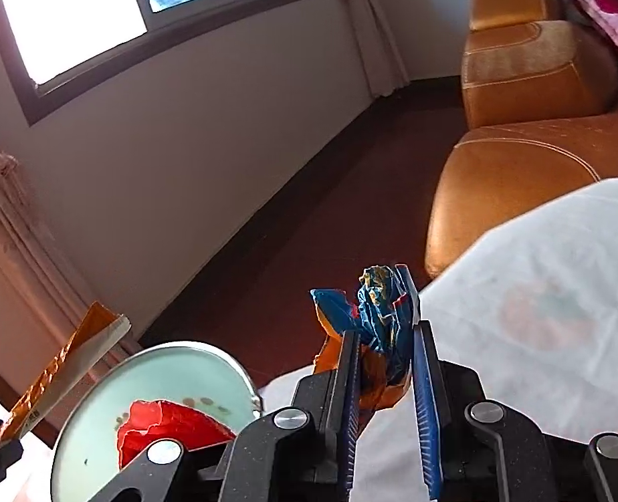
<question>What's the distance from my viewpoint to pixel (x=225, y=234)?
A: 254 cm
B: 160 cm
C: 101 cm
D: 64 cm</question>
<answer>B</answer>
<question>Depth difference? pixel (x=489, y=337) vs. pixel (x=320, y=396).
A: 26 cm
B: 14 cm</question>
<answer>B</answer>
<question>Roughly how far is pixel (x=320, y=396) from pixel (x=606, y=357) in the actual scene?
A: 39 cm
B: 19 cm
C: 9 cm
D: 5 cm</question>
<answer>B</answer>
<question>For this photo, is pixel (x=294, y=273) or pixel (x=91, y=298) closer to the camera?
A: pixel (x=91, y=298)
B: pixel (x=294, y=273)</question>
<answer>A</answer>
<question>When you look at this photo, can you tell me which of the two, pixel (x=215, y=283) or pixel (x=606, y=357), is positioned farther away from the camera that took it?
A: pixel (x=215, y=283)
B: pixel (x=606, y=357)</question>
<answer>A</answer>
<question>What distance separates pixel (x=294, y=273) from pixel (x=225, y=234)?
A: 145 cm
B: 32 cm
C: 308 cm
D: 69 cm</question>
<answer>B</answer>
